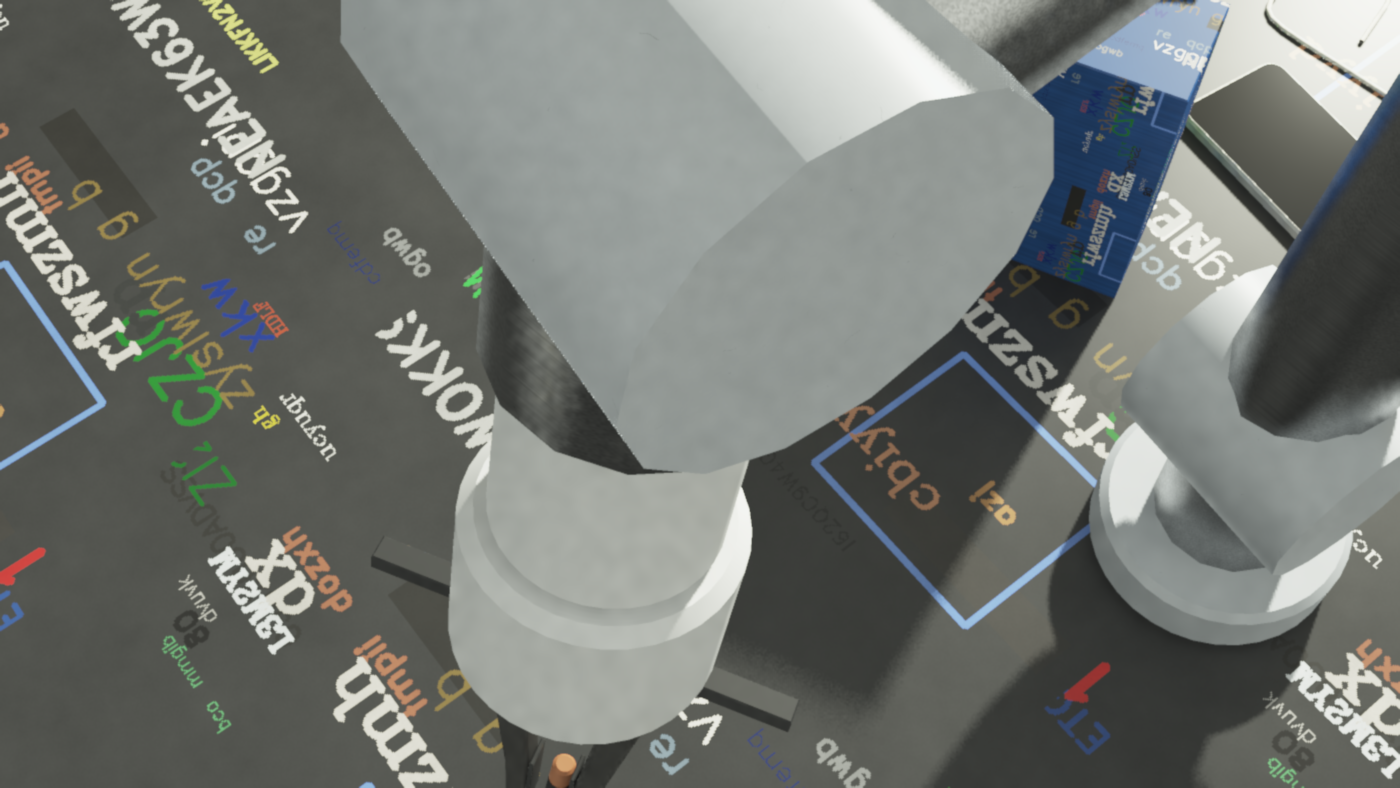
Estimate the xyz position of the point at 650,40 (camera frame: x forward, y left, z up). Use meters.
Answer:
(0.267, 0.008, 0.057)

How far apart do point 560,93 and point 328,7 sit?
820 millimetres

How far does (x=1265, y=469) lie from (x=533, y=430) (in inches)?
17.76

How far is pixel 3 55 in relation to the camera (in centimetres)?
102.5

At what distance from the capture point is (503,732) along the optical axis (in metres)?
0.519

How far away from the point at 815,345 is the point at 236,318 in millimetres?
686

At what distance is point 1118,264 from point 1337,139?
0.179 metres

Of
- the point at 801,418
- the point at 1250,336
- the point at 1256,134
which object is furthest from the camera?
the point at 1256,134

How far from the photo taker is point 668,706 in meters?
0.440

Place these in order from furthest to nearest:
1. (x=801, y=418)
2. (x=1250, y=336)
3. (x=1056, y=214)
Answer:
(x=1056, y=214) → (x=1250, y=336) → (x=801, y=418)

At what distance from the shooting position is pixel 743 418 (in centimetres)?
31.0

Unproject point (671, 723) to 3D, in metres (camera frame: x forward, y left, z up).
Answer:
(0.809, 0.014, -0.161)

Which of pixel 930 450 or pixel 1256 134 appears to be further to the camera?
pixel 1256 134

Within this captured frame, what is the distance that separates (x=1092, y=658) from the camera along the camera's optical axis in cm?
82.2

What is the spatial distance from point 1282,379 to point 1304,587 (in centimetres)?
16.6

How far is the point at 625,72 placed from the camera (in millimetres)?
268

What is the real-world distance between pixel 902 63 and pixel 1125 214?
0.630 m

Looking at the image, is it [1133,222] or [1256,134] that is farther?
[1256,134]

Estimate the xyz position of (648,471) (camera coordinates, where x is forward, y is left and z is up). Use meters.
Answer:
(0.348, 0.011, -0.016)

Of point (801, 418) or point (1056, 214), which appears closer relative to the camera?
point (801, 418)

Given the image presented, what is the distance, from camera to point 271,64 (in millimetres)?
1019

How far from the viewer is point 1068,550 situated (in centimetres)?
85.1

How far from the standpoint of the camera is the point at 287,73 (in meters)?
1.015
